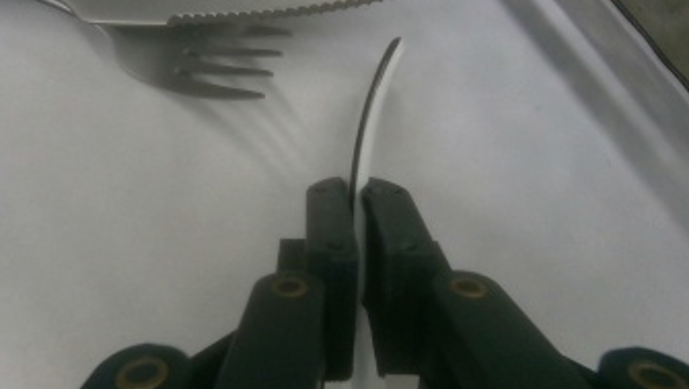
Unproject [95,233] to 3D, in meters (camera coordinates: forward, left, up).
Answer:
(0.122, 0.071, -0.011)

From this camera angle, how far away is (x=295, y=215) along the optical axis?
0.123 meters

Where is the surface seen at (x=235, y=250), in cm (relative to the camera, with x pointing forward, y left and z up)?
(12.2, 3.0, -1.5)

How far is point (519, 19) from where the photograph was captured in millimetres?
126

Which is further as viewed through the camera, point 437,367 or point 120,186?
point 120,186

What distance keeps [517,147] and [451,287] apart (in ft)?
0.227

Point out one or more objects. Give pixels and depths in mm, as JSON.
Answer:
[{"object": "thin metal spoon", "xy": [373, 99], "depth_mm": 124}]

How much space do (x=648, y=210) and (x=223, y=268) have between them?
114 millimetres

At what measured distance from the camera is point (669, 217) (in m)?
0.122

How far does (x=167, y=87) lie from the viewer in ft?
0.412

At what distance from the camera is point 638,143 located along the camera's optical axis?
0.123m

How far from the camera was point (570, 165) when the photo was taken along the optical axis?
123mm

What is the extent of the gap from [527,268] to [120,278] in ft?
0.363

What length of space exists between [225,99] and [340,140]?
0.035m

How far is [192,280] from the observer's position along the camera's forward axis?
121mm

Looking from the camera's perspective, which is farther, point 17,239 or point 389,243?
point 17,239

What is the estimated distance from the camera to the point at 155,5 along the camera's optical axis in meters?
0.112
